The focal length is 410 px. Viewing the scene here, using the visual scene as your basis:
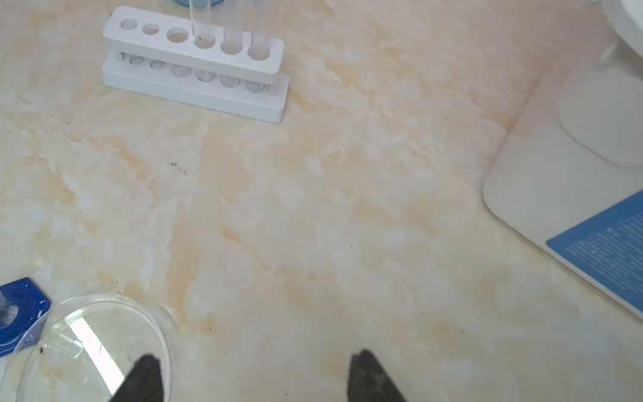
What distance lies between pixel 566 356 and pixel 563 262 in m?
0.058

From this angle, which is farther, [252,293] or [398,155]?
[398,155]

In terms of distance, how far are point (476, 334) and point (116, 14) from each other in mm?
338

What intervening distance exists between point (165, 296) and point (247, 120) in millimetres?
145

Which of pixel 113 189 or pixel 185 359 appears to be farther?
pixel 113 189

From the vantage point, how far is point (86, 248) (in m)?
0.260

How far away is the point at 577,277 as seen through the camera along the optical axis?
13.13 inches

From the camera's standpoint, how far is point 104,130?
29.7cm

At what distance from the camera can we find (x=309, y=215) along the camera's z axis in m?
0.307

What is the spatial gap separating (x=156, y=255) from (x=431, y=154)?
0.229 metres

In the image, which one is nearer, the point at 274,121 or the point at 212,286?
the point at 212,286

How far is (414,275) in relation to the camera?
30.7 cm

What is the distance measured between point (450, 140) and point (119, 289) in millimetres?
282

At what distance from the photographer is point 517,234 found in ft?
1.109

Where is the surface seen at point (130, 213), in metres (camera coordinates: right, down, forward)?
(-0.137, 0.009, 0.277)

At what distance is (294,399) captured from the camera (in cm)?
25.7

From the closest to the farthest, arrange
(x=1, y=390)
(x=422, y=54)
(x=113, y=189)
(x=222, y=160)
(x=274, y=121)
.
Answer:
(x=1, y=390)
(x=113, y=189)
(x=222, y=160)
(x=274, y=121)
(x=422, y=54)

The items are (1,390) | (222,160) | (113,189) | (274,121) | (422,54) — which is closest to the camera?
(1,390)

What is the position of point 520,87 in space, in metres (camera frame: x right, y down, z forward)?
(0.183, -0.102, 0.408)

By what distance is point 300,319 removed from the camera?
27.6 centimetres

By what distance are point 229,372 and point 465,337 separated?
0.154 meters

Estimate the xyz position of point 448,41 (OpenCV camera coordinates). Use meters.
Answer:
(0.124, -0.151, 0.417)

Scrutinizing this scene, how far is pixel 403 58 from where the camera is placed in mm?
395
